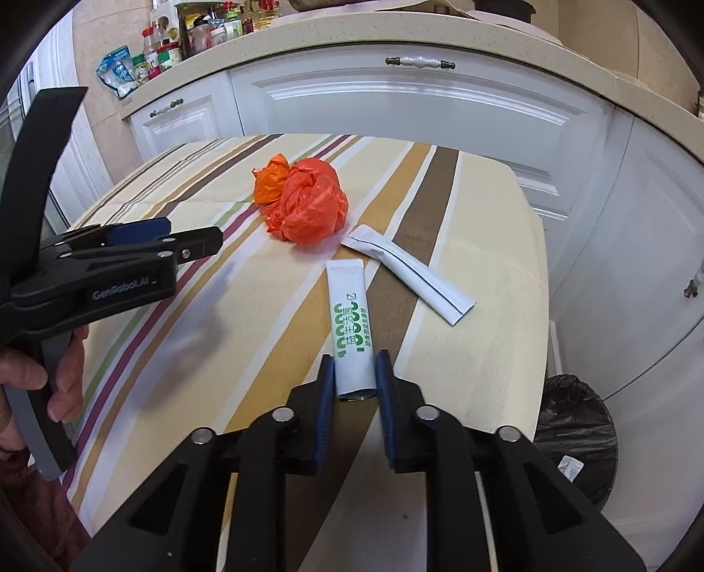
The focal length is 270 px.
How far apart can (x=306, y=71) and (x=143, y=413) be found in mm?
559

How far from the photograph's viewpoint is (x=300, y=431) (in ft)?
0.238

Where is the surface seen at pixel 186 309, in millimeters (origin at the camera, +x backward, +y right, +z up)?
(-158, -115, -9)

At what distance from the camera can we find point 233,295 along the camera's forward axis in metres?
0.163

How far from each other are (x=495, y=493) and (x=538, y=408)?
0.085 meters

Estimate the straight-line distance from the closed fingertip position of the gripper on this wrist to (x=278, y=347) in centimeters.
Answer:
4.4

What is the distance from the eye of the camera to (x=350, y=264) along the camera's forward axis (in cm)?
16.4

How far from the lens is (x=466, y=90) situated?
351 millimetres

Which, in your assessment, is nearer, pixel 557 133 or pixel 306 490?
pixel 306 490

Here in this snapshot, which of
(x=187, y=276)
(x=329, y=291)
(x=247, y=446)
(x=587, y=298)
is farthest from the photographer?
(x=587, y=298)

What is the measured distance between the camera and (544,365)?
0.412 feet

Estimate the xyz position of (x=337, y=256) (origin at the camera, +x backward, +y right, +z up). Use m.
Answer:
(-0.179, -0.012, 0.026)

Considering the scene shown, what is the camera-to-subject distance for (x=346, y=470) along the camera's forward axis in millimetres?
97

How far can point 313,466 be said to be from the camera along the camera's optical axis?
0.203ft

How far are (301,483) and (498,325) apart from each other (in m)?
0.129

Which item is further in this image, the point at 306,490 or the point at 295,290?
the point at 295,290

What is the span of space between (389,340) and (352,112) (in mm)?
479

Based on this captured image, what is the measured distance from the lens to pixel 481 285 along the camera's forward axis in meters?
0.156

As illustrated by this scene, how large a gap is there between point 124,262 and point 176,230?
0.180 metres

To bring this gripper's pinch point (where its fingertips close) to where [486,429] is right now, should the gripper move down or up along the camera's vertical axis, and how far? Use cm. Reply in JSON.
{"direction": "down", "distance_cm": 2.4}

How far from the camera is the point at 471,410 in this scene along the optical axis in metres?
0.109

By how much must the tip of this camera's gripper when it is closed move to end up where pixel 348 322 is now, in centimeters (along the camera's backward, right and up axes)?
(-0.5, -0.5, 2.3)

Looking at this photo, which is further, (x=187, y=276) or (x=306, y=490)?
(x=187, y=276)

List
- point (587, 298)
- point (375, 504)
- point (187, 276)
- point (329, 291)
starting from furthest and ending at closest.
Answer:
1. point (587, 298)
2. point (187, 276)
3. point (329, 291)
4. point (375, 504)

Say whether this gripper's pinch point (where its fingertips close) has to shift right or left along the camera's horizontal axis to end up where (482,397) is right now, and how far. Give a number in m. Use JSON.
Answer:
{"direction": "right", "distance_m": 0.059}

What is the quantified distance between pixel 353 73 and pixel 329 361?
1.645 feet

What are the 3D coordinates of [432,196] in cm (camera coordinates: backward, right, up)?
(-22.4, 6.9, 8.9)
